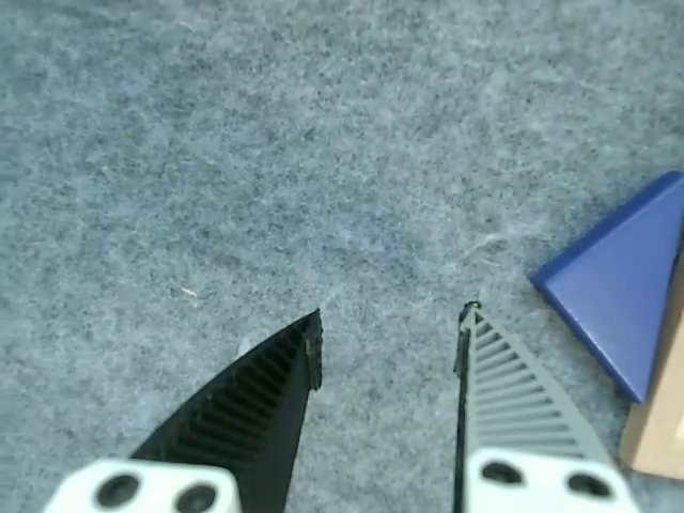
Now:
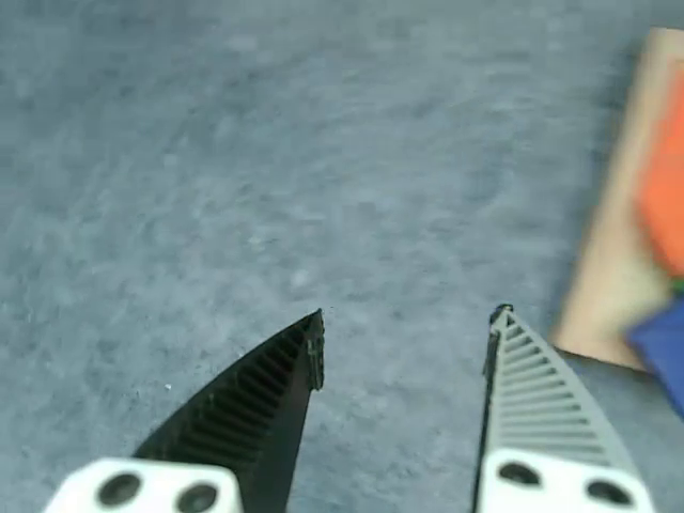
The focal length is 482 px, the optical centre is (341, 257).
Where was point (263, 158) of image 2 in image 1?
[205, 184]
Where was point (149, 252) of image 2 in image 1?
[49, 303]
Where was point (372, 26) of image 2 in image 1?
[355, 15]
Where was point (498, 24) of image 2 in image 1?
[523, 19]
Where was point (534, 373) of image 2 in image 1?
on the gripper
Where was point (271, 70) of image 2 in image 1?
[219, 67]
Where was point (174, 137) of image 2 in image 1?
[87, 152]
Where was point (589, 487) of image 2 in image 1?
on the gripper
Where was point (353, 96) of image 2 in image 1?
[327, 107]
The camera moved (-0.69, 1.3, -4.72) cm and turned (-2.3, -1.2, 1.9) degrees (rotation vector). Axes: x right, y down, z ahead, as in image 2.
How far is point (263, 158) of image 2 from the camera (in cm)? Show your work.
Same point in image 1: (205, 184)
Lens distortion: small
Corrected for the turn = (205, 184) rotated by (2.3, 1.2, -1.9) degrees = (212, 169)
Parallax in x = 212 - 263 = -51 px
Pixels from centre = 212 - 341 = -129 px
Depth = (focal length × move right - pixels from centre × move ahead) / parallax = (482 × (-0.69) - (-129) × (-4.72)) / (-51) = (-332.58 - 608.88) / (-51) = -941.46 / (-51) = 18.5 cm
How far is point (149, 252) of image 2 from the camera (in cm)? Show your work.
Same point in image 1: (49, 303)
Lens distortion: small
Corrected for the turn = (49, 303) rotated by (2.3, 1.2, -1.9) degrees = (65, 292)
Parallax in x = 65 - 149 = -84 px
Pixels from centre = 65 - 341 = -276 px
Depth = (focal length × move right - pixels from centre × move ahead) / parallax = (482 × (-0.69) - (-276) × (-4.72)) / (-84) = (-332.58 - 1302.72) / (-84) = -1635.3 / (-84) = 19.5 cm
